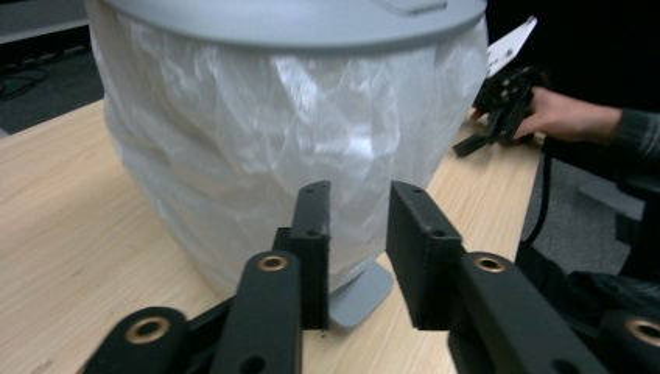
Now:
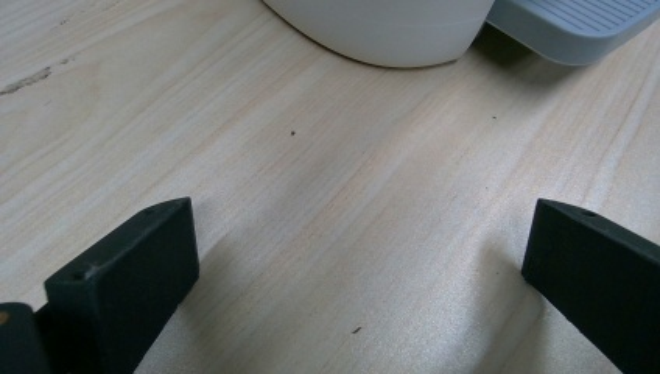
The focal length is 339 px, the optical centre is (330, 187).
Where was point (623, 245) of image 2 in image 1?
on the gripper
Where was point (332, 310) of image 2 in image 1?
out of view
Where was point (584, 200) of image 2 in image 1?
out of view
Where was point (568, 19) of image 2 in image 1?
[341, 316]
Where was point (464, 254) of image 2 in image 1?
out of view
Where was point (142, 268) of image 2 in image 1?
on the gripper
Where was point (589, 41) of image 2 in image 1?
[348, 325]
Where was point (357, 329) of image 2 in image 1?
out of view
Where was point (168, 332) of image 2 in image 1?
out of view
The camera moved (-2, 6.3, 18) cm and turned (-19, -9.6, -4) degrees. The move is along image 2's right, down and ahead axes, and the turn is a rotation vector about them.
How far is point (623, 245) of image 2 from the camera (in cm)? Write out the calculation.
Same point in image 1: it moves with the camera, so can't triangulate
Depth by eye ~ 6.1 cm
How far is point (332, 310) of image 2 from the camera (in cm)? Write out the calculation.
Same point in image 1: out of view, so can't triangulate
Depth by eye ~ 9.2 cm
